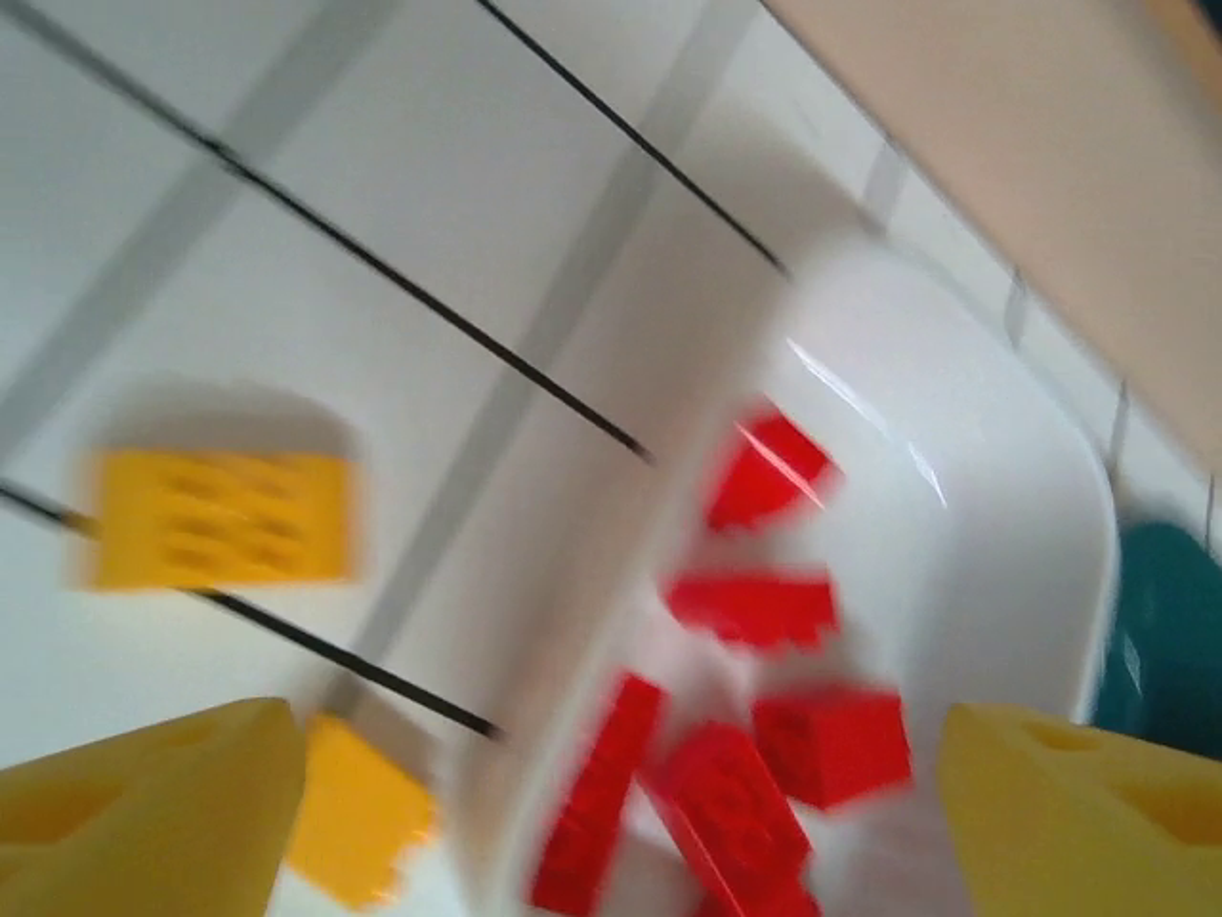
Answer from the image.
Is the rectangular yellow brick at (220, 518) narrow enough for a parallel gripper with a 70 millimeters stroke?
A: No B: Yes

B

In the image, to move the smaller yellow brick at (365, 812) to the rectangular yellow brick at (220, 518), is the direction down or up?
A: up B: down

A

